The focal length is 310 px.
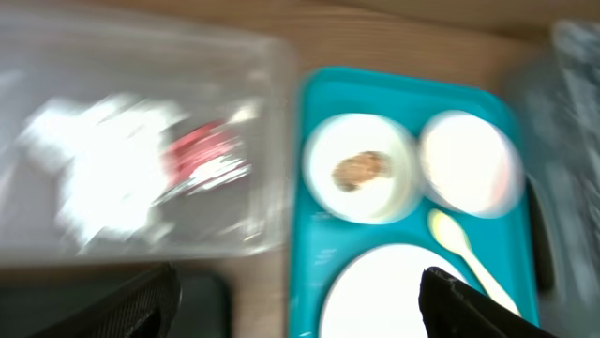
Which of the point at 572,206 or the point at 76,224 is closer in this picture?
the point at 76,224

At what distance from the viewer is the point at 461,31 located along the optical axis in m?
0.47

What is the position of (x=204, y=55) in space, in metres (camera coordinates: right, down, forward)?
(-0.117, -0.139, 0.367)

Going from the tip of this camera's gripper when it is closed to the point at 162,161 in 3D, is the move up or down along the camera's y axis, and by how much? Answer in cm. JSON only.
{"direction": "up", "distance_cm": 4.2}

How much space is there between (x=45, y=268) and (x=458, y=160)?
467mm

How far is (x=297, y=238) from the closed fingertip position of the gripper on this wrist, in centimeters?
24.5

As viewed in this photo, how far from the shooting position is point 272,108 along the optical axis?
366mm

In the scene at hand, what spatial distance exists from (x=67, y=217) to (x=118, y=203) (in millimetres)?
56

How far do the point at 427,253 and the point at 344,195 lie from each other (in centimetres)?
11.6

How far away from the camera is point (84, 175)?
294 mm

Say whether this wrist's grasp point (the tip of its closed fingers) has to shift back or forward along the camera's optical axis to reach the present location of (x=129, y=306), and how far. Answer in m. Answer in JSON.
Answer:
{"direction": "back", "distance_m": 0.026}

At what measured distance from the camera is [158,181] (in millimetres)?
291

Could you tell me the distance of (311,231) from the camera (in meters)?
0.34

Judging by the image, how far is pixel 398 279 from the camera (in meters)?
0.34

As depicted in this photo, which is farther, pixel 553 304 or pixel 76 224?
pixel 553 304

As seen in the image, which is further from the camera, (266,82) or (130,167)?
(266,82)

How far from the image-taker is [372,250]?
352 millimetres

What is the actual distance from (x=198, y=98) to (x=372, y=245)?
0.26m

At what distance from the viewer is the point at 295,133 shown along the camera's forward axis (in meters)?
0.36

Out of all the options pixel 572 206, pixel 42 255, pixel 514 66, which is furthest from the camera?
pixel 514 66

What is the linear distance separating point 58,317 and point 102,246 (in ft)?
0.23

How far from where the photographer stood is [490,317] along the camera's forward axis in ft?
0.21

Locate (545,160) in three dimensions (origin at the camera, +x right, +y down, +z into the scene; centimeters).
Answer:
(30.7, -1.3, 38.0)

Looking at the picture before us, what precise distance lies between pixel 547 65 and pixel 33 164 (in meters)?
0.59

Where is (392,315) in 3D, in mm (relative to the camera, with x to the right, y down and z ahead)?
(101, 161, 335)

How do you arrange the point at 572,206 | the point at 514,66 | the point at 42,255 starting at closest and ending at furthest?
the point at 42,255, the point at 572,206, the point at 514,66

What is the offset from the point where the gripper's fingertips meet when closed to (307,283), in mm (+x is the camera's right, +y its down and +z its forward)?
(7, 88, 234)
